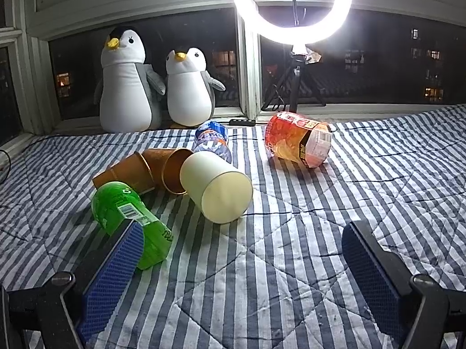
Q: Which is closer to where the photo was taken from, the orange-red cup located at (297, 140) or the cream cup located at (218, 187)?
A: It's the cream cup.
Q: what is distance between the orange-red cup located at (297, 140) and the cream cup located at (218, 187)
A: My estimate is 175 mm.
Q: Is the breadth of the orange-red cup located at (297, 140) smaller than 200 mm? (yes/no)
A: yes
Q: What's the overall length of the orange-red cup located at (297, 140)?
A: About 119 mm, I think.
